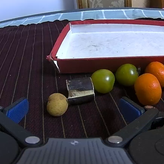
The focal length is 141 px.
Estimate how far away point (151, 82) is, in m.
0.154
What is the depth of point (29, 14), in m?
0.922
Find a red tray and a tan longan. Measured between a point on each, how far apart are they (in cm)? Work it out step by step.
Red tray: pixel (125, 60), depth ≈ 20.7 cm
Tan longan: pixel (57, 104), depth ≈ 16.6 cm
Difference in the image plane ≈ 11.4 cm
Depth difference = 20.7 - 16.6 = 4.1 cm
Total distance = sqrt(difference in the image plane^2 + depth difference^2) = sqrt(11.4^2 + 4.1^2) = 12.1 cm
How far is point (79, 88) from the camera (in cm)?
17.6
